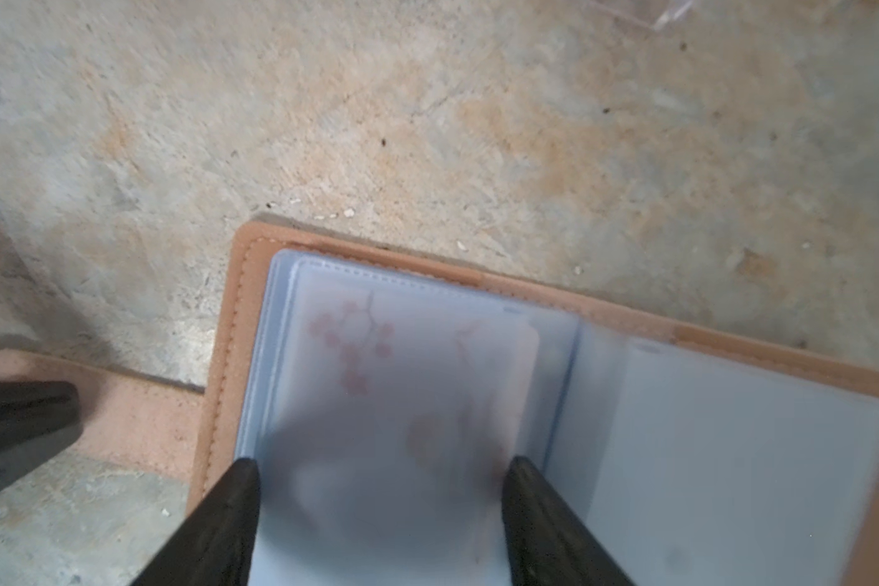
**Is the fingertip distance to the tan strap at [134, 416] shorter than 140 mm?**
Yes.

